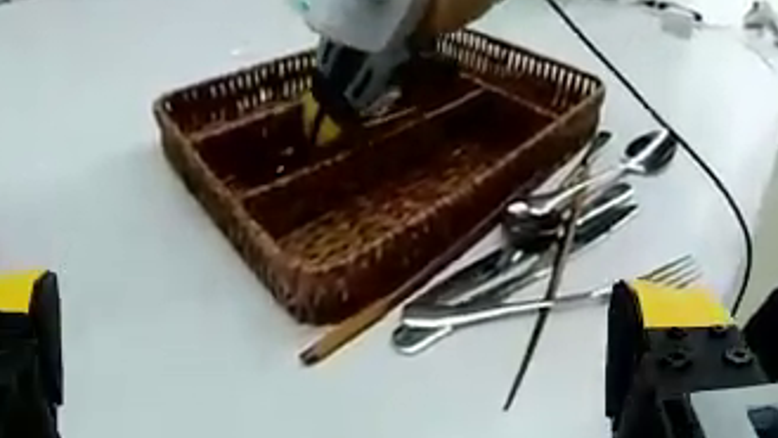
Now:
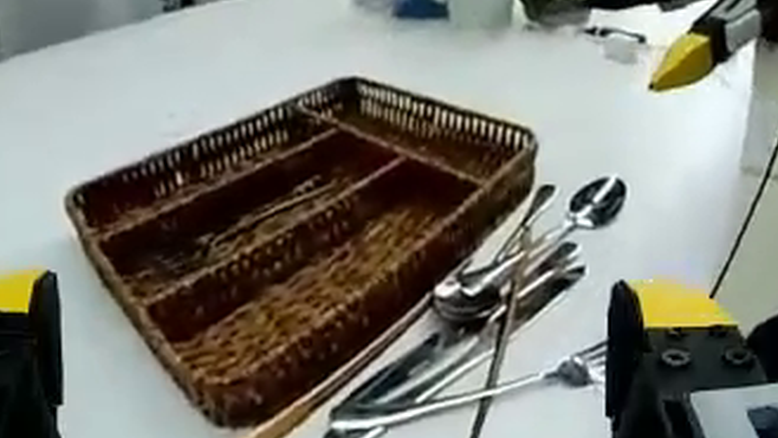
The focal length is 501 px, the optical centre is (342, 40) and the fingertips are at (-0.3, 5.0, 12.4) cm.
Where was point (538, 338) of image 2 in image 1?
[592, 263]
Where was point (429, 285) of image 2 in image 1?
[497, 205]
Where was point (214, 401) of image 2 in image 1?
[304, 293]
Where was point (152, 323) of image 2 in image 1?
[247, 215]
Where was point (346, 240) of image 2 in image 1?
[424, 162]
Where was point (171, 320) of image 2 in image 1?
[265, 215]
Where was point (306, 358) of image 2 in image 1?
[385, 261]
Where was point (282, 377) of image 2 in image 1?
[365, 274]
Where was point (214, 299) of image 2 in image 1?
[301, 202]
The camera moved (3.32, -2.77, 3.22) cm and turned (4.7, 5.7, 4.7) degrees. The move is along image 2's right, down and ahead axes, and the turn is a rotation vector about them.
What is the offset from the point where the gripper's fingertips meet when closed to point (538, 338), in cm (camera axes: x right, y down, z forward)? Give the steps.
Same point in image 1: (592, 263)
Lens distortion: too large to triangulate
Depth ≈ 26.3 cm
Right of the camera ≈ 12.6 cm
Down from the camera ≈ 19.1 cm
Offset = (right, down, depth) - fingertips = (12.6, 19.1, 26.3) - (-0.3, 5.0, 12.4) = (12.9, 14.1, 13.9) cm
If I closed now, would that point be between the fingertips? no
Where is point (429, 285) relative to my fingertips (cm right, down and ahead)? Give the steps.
Same point in image 1: (497, 205)
Lens distortion: too large to triangulate
Depth ≈ 31.6 cm
Right of the camera ≈ 6.0 cm
Down from the camera ≈ 17.0 cm
Offset = (right, down, depth) - fingertips = (6.0, 17.0, 31.6) - (-0.3, 5.0, 12.4) = (6.3, 12.0, 19.2) cm
If I closed now, would that point be between the fingertips? no
